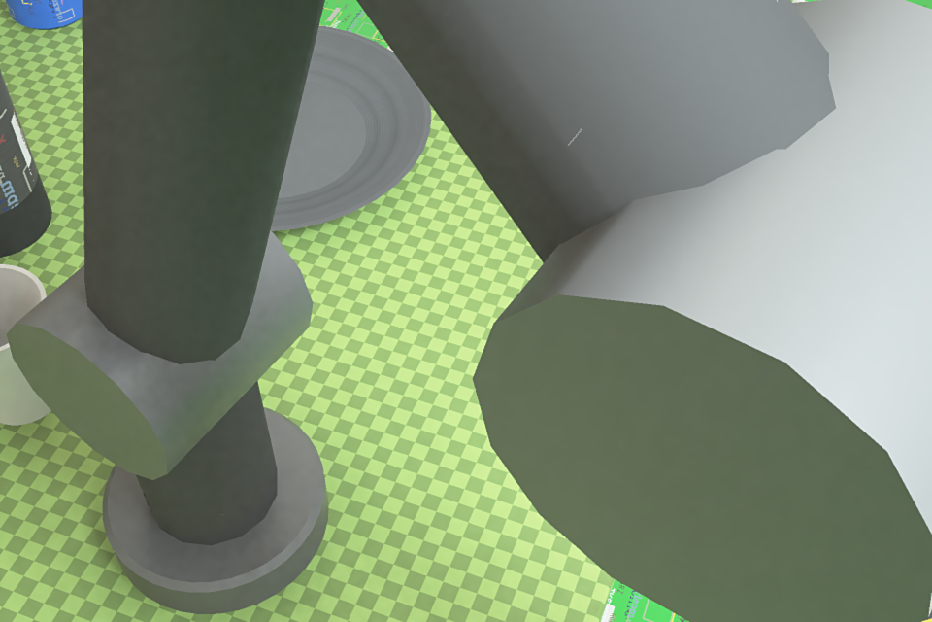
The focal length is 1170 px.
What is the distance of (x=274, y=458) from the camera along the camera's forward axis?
2.234ft

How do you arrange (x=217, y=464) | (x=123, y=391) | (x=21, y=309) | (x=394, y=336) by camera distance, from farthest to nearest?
(x=394, y=336)
(x=21, y=309)
(x=217, y=464)
(x=123, y=391)

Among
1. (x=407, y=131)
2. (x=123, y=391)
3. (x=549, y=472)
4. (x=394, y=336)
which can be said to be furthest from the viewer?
(x=407, y=131)

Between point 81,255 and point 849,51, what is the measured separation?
2.318 ft

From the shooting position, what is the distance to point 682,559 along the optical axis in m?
0.25

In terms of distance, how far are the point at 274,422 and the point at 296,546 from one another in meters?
0.09

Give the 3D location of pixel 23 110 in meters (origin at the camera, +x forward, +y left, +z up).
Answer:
(0.954, 0.360, 0.163)

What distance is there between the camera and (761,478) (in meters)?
0.21

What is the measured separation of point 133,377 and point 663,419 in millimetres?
343

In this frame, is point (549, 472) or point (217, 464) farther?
point (217, 464)

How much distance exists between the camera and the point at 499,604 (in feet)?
2.22

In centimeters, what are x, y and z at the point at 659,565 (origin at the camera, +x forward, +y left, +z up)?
(25.5, -4.2, -5.5)

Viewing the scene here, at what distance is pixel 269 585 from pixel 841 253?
519 mm

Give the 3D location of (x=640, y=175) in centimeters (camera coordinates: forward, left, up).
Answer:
(22.7, -3.4, 2.6)

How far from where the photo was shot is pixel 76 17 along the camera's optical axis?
102.0 centimetres

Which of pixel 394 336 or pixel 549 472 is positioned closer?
pixel 549 472

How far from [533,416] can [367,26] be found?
2.31m

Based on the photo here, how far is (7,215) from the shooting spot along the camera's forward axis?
0.83 m

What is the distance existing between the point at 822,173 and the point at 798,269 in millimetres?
26

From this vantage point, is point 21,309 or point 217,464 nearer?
point 217,464

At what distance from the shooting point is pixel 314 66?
3.209 ft

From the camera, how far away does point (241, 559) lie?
655 millimetres

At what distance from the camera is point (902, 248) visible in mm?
211
